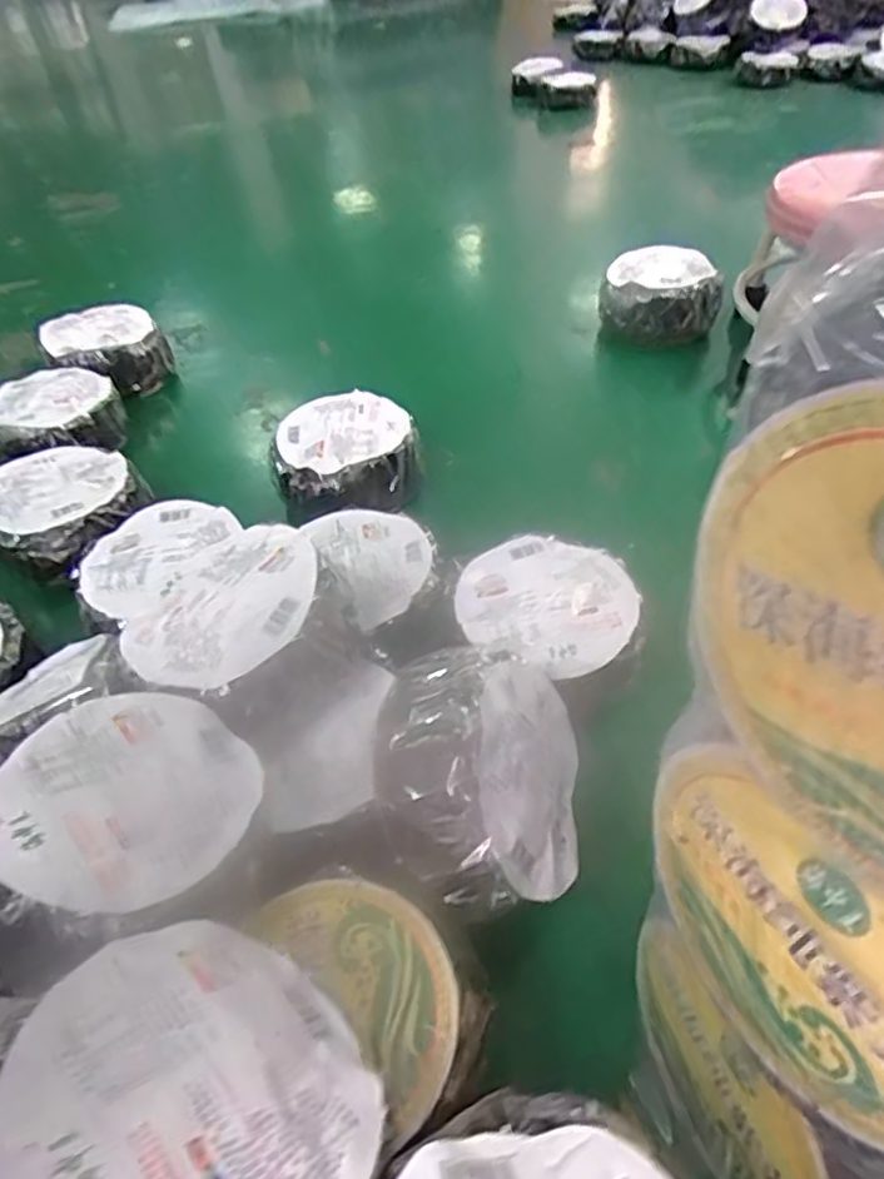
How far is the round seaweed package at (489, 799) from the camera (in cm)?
52.6
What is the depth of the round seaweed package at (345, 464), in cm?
90.3
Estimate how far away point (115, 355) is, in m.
1.110
